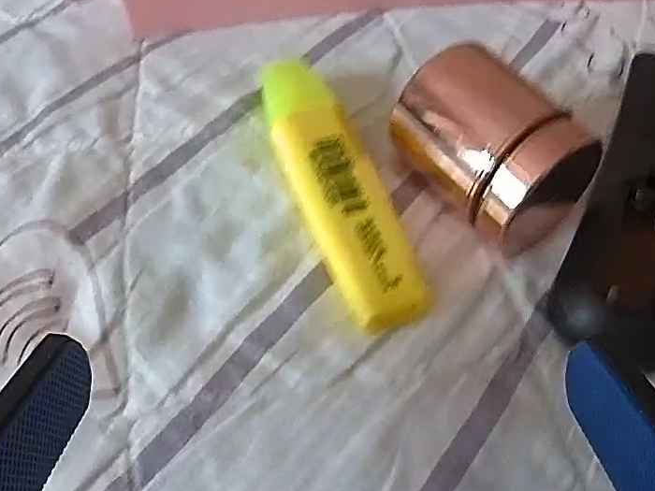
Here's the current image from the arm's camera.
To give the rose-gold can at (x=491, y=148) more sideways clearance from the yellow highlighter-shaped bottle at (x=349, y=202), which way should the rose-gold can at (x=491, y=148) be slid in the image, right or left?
Right.

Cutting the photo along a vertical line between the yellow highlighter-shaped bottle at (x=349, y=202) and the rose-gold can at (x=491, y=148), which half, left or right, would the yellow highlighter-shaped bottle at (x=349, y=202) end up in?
Left.

